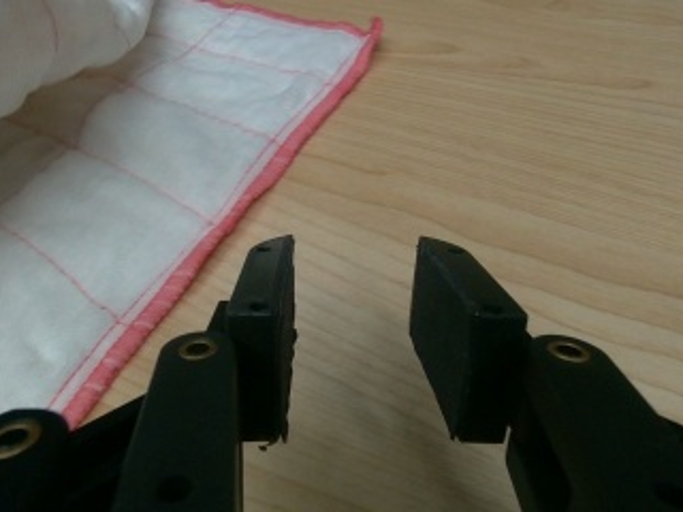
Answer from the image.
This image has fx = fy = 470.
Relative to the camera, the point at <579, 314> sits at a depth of 0.144 metres.
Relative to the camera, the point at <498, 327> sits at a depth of 0.071 metres.
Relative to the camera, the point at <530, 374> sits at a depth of 0.068 metres.
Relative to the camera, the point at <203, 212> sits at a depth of 0.171 metres.
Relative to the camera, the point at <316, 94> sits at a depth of 0.210 metres.
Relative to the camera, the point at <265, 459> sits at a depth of 0.121 metres.
